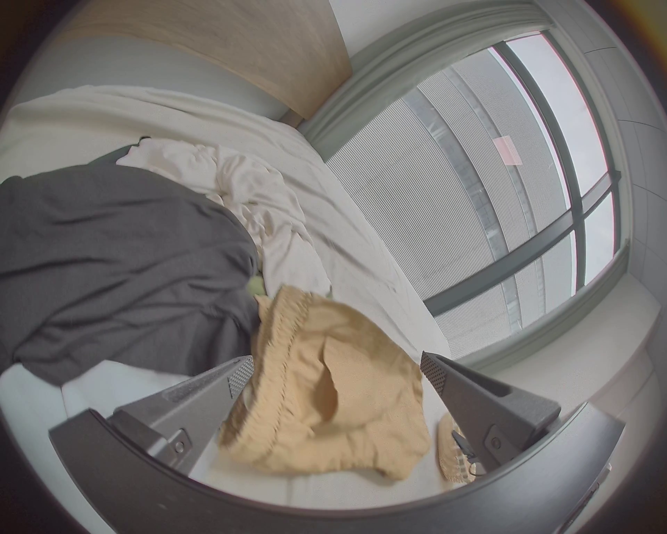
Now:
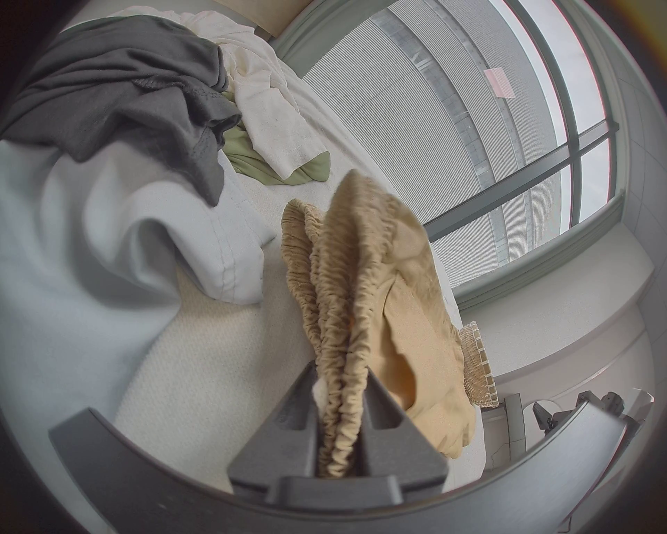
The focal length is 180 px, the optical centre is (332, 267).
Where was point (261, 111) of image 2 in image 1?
[281, 284]
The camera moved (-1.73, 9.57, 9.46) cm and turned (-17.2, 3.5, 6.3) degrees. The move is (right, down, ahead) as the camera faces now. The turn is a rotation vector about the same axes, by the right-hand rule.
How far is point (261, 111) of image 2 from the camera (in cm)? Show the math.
In image 1: (281, 284)
Lens distortion: too large to triangulate
Depth by eye ~ 11.6 cm
